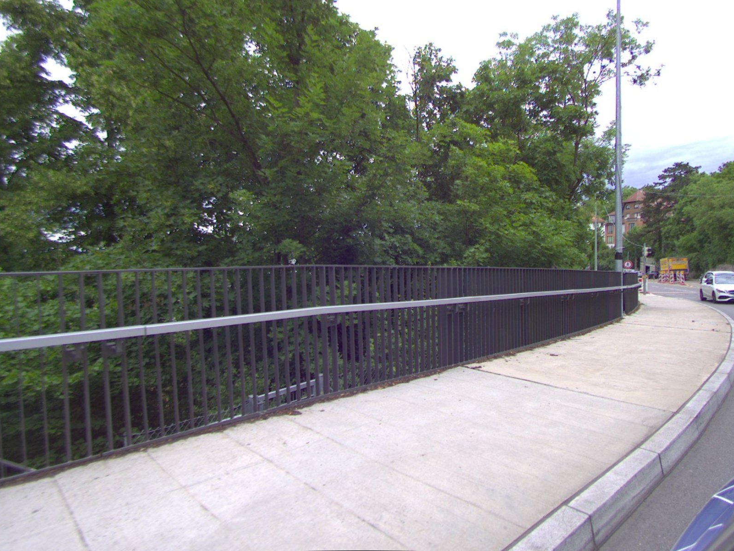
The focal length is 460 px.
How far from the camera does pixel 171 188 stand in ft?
23.4

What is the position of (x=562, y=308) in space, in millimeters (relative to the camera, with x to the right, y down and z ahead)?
(3791, 620, 8864)

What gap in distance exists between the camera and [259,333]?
829 cm

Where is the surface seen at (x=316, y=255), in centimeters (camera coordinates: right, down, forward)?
(-87, -33, 784)

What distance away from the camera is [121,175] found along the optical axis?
10039 millimetres

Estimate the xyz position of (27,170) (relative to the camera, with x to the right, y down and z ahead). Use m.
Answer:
(-11.18, -3.34, 14.86)

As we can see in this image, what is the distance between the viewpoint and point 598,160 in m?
18.4

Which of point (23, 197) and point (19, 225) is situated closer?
point (19, 225)

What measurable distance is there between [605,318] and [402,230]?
5.44 meters

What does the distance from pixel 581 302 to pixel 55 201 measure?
14145 mm

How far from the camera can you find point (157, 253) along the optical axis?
701 centimetres

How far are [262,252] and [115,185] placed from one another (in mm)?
5781

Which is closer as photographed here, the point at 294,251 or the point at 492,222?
the point at 294,251

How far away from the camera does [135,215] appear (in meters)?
8.17

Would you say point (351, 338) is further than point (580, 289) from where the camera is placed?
No

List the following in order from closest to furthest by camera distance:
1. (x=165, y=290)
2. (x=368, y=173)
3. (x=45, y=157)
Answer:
(x=165, y=290), (x=368, y=173), (x=45, y=157)

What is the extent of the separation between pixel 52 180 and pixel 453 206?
1123 centimetres

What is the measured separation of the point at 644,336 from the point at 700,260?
75562mm

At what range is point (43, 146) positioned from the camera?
14199 millimetres

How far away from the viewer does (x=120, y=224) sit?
26.5 feet

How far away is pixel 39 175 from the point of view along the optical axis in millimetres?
12724

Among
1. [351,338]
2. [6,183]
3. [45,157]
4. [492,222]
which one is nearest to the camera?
[351,338]

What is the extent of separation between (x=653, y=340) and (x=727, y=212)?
195 ft
